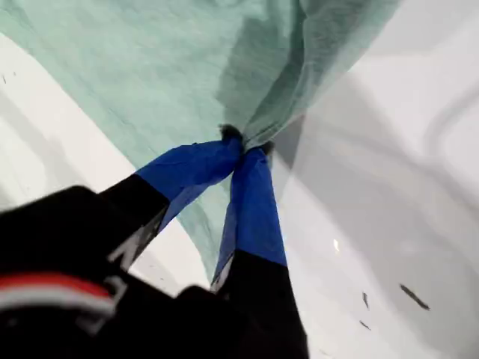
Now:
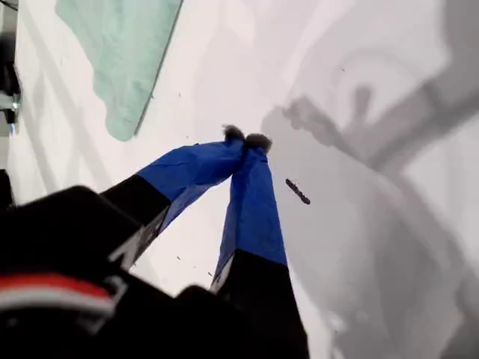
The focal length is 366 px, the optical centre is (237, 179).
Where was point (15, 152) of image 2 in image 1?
out of view
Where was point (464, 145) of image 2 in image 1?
out of view
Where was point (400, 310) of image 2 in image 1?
out of view
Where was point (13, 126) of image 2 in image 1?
out of view
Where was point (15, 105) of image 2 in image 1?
out of view
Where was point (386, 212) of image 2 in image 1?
out of view
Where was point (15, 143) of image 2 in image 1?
out of view
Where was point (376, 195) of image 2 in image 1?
out of view
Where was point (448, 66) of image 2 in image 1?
out of view
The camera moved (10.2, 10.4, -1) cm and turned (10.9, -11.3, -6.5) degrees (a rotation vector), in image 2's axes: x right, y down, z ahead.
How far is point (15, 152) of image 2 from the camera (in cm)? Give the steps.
Match in image 1: out of view, so can't triangulate
Depth by eye ≈ 59.0 cm
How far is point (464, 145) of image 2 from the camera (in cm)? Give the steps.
Match in image 1: out of view, so can't triangulate
Depth by eye ≈ 13.8 cm
